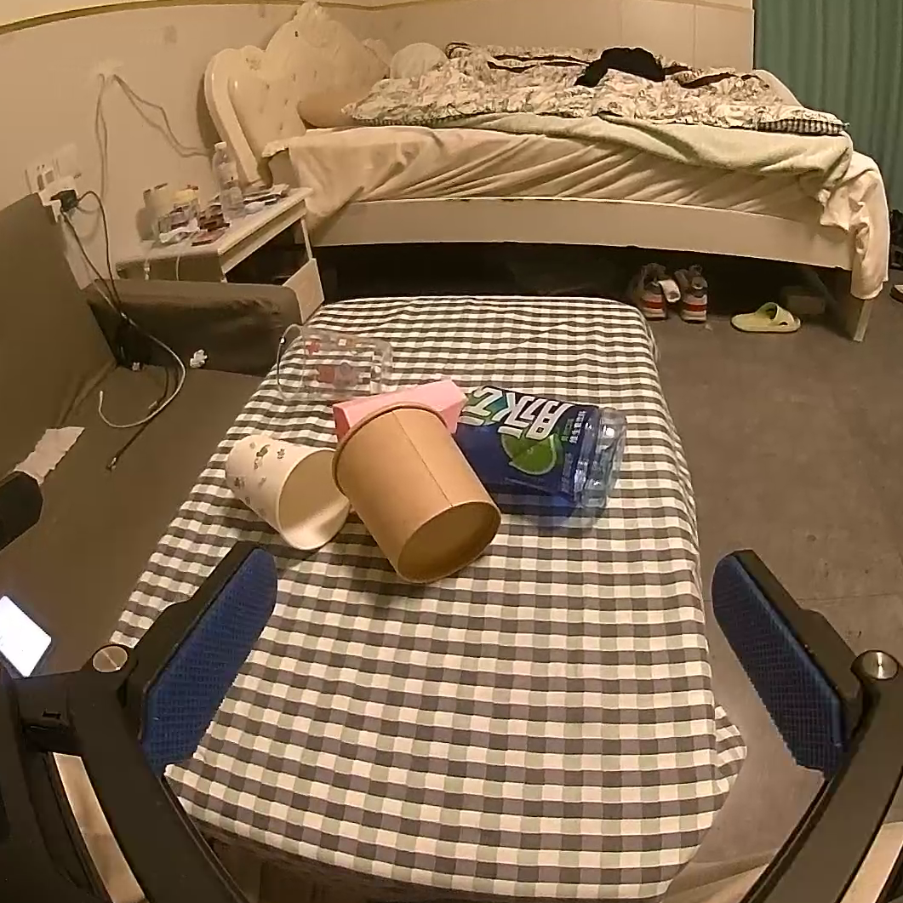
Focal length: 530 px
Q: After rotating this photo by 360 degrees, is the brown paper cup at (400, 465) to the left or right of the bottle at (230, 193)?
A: Right
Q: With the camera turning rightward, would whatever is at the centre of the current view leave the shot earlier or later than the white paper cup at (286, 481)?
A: Later
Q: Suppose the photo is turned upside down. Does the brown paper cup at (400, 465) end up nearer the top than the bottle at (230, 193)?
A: Yes
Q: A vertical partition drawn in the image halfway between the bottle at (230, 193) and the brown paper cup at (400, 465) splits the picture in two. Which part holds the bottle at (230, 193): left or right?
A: Left
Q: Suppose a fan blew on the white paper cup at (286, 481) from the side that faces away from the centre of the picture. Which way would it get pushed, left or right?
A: Right
